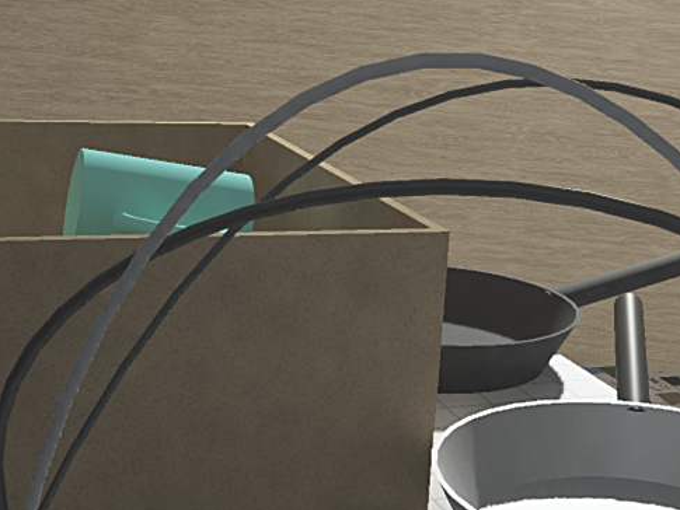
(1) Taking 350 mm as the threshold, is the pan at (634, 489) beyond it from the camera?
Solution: yes
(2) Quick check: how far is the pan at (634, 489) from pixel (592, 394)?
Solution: 187 mm
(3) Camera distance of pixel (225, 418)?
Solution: 710 mm
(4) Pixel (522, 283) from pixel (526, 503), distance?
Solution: 377 mm
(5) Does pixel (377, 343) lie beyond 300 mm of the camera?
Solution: yes
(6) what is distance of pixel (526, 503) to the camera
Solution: 784 mm
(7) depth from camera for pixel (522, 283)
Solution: 1138 mm
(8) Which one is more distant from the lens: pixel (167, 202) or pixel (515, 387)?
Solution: pixel (515, 387)
